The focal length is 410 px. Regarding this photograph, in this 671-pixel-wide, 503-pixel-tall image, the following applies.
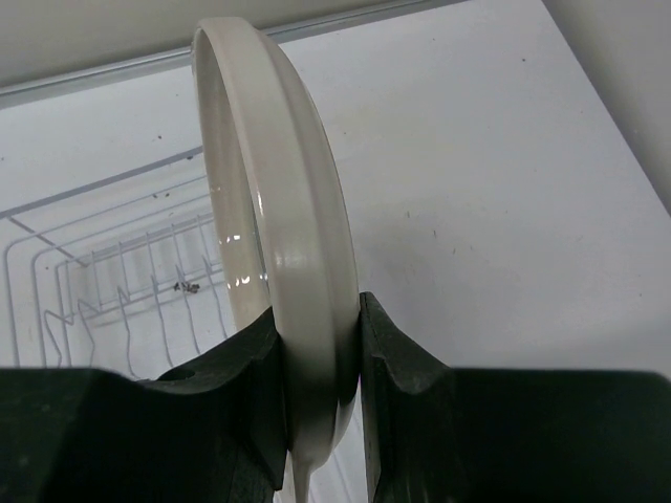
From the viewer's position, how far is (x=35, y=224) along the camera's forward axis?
1.603 feet

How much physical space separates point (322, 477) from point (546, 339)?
0.874ft

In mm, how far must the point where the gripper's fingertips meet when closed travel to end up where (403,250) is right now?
325

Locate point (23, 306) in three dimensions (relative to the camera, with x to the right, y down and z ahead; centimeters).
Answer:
(-35.8, 6.5, 45.4)

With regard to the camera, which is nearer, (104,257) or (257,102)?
(257,102)

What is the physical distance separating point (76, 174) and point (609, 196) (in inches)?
25.62

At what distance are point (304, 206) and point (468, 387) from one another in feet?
0.241

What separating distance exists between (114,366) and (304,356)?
0.412 metres

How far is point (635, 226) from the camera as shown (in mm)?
467

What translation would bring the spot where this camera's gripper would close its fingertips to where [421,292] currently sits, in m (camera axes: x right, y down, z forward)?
(0.090, 0.029, 0.299)

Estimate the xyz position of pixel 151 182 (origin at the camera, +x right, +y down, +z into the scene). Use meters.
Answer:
(-0.238, -0.081, 0.504)

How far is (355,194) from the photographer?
0.491 metres

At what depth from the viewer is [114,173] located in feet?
1.673

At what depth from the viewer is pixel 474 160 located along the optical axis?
50.1 centimetres

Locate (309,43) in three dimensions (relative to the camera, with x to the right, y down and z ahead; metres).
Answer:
(-0.049, -0.287, 0.572)

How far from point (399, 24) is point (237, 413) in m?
0.626

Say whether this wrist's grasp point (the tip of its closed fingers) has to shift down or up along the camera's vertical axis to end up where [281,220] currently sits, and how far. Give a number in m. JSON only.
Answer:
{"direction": "up", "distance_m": 0.026}

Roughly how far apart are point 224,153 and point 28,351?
0.388 m

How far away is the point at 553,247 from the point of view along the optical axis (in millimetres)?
461

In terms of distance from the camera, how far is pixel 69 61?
0.560 m

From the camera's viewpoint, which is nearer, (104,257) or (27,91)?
(104,257)

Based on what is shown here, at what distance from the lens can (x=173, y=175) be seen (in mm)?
506

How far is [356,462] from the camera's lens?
0.394 meters

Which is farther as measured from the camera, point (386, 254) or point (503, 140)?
point (503, 140)

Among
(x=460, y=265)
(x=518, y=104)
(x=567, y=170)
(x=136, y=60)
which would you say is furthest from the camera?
(x=136, y=60)

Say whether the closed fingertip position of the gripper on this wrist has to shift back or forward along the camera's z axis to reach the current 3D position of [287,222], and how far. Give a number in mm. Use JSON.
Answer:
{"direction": "back", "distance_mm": 50}

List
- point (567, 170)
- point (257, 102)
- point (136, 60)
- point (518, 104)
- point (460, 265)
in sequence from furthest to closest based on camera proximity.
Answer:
point (136, 60), point (518, 104), point (567, 170), point (460, 265), point (257, 102)
